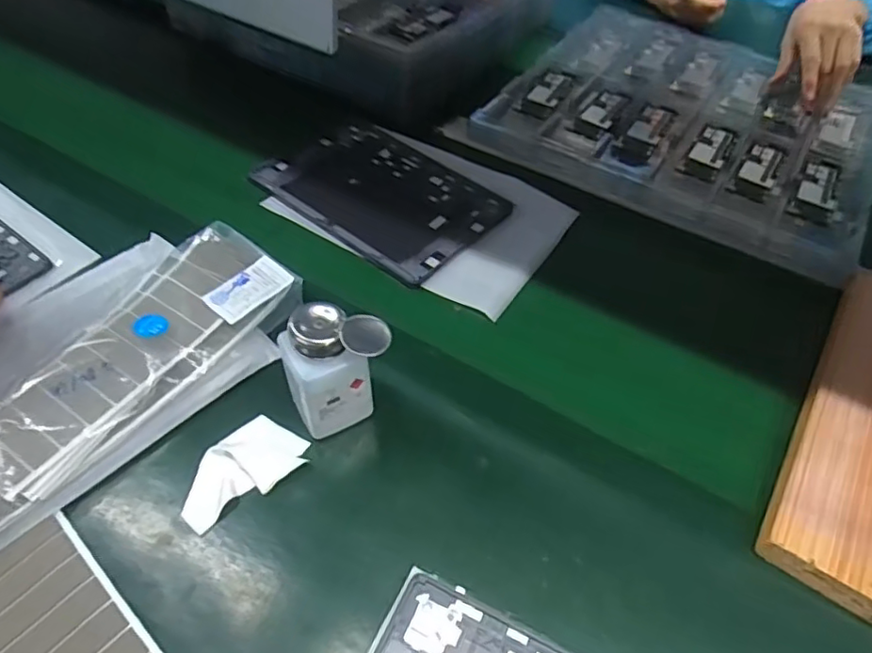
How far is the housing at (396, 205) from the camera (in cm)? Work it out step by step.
Endpoints: (249, 176), (513, 207)
Actual size: about 29.4 cm
Apparent size = sqrt((513 - 249)^2 + (207 - 176)^2) = 266 px
Focal length: about 590 px
Distance from the camera = focal length * actual size / apparent size = 590 * 29.4 / 266 = 65.2 cm
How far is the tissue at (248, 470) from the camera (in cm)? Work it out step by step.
Endpoints: (180, 517), (300, 436)
Actual size: about 10.6 cm
Apparent size = sqrt((300 - 180)^2 + (517 - 436)^2) = 145 px
Distance from the camera = focal length * actual size / apparent size = 590 * 10.6 / 145 = 43.1 cm
